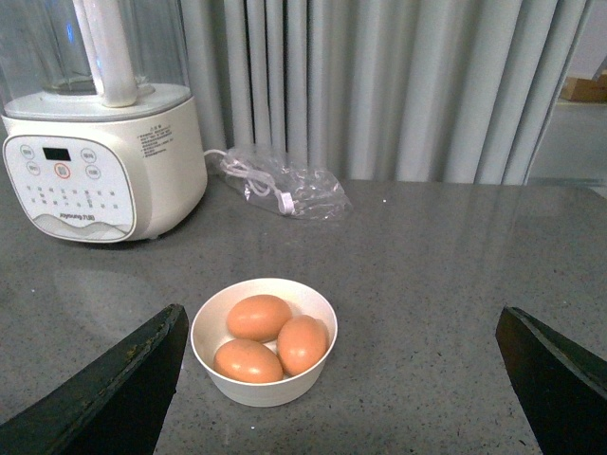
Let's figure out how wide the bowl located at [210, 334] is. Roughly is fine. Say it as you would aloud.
One hundred seventeen millimetres.

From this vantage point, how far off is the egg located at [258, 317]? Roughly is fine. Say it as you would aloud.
Three hundred thirty-one millimetres.

